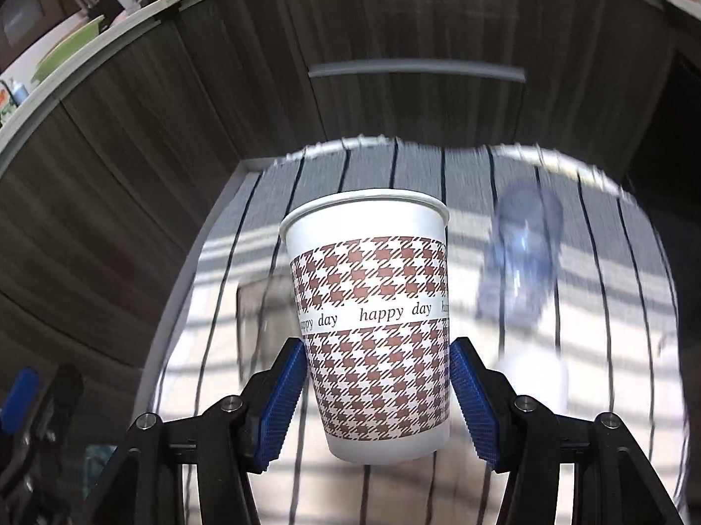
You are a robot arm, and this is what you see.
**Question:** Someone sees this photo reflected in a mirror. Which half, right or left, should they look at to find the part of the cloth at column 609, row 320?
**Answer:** left

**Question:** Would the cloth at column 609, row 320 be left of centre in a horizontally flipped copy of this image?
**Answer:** yes

